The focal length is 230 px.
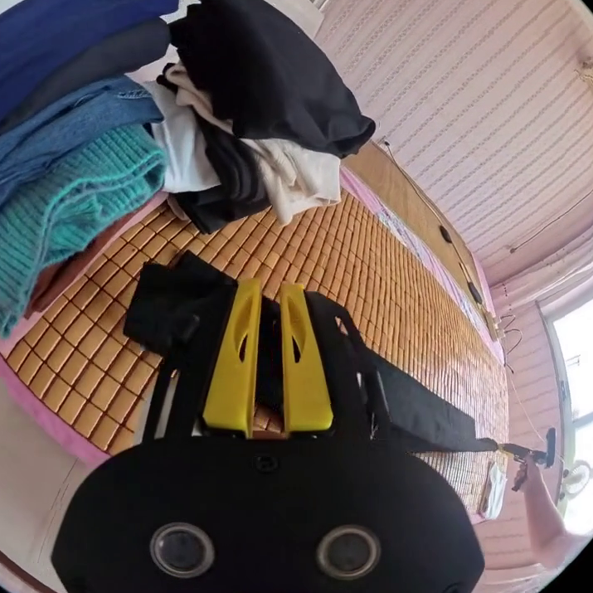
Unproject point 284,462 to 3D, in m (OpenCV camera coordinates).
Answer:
(-0.002, 0.040, 0.049)

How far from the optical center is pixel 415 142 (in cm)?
142.0

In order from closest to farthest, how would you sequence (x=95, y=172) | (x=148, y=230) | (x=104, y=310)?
(x=95, y=172)
(x=104, y=310)
(x=148, y=230)

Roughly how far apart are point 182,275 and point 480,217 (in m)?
2.31

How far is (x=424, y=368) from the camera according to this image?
0.62 metres

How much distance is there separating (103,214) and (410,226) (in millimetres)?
1154

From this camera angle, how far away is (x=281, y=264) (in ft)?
1.50

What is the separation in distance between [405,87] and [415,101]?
12.5 centimetres

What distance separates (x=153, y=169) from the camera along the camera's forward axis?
0.18 metres

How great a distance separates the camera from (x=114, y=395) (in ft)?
0.72

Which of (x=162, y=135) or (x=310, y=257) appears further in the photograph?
(x=310, y=257)

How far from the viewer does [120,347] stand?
0.24m

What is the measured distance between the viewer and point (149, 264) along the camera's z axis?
30.0cm

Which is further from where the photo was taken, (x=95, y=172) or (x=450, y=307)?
(x=450, y=307)

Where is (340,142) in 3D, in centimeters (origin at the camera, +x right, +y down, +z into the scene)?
(6.8, -21.9, 28.8)

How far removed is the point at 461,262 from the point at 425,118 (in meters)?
1.07

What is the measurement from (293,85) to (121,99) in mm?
169

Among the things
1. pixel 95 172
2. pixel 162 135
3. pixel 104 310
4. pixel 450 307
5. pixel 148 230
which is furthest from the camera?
pixel 450 307

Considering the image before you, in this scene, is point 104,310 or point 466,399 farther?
point 466,399

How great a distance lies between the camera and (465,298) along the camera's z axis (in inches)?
44.35

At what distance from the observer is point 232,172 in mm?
231

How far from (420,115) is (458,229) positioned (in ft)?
3.38

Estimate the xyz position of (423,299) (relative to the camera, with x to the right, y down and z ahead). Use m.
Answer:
(0.451, 0.017, 0.769)
